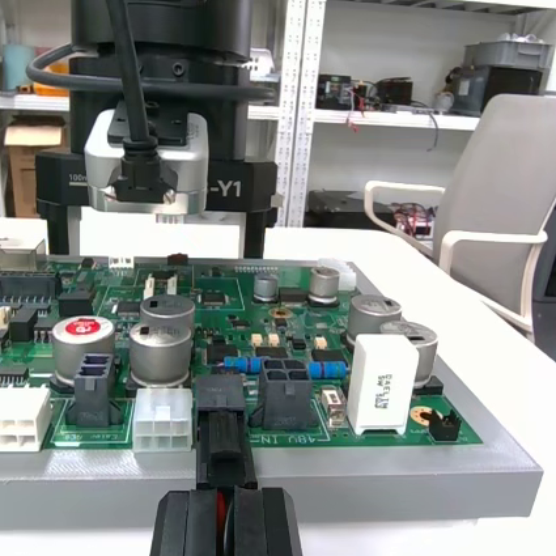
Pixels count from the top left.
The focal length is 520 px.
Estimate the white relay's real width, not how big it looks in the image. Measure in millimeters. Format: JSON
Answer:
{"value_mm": 18}
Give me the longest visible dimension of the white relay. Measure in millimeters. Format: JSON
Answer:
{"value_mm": 29}
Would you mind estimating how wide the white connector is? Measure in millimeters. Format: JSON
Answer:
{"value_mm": 15}
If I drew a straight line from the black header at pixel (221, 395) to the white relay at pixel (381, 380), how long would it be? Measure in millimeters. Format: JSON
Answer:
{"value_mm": 45}
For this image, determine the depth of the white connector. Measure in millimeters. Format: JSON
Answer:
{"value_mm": 135}
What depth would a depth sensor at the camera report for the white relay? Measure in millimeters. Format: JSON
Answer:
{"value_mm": 145}
